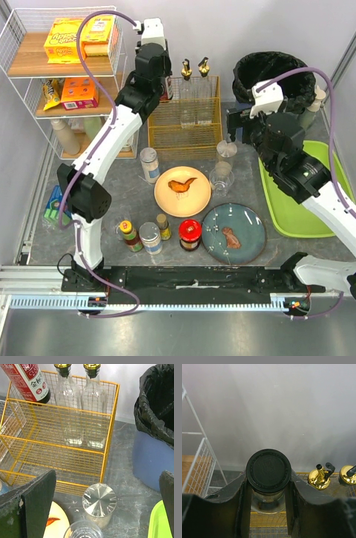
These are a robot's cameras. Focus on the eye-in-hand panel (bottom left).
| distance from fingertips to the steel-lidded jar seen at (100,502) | 22.3 centimeters |
